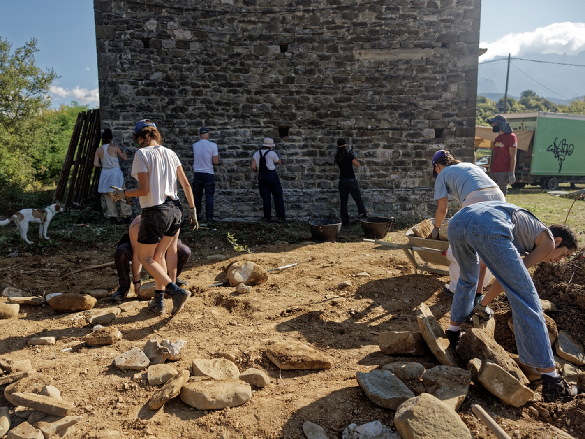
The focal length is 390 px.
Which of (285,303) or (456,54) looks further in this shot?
(456,54)

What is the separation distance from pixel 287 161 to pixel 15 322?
6.19 metres

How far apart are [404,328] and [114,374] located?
2554 mm

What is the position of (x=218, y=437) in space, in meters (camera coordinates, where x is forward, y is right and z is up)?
(2.30, -0.43, -1.28)

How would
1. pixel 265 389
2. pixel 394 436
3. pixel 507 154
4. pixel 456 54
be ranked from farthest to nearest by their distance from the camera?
pixel 456 54
pixel 507 154
pixel 265 389
pixel 394 436

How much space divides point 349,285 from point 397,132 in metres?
5.27

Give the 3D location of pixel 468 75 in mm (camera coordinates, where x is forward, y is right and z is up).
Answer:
(8729, 3868, 3159)

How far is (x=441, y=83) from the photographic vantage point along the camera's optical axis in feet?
28.8

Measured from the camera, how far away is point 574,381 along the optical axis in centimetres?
290

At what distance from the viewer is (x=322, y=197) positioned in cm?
907

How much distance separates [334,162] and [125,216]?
188 inches

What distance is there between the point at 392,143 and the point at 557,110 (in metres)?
43.1

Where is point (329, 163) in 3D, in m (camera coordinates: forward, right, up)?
(8.95, 0.84, 1.28)

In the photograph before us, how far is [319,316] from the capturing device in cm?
400

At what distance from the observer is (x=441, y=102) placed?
884cm

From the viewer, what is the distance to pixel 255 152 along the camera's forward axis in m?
8.85

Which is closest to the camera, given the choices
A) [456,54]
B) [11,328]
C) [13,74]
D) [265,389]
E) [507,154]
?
[265,389]

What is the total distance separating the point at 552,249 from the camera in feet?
9.34

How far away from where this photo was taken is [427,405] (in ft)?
7.06

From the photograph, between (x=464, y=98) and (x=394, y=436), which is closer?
(x=394, y=436)

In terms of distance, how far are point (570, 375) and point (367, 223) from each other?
4490 mm

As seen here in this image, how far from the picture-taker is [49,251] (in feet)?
21.1

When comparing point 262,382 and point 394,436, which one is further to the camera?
point 262,382
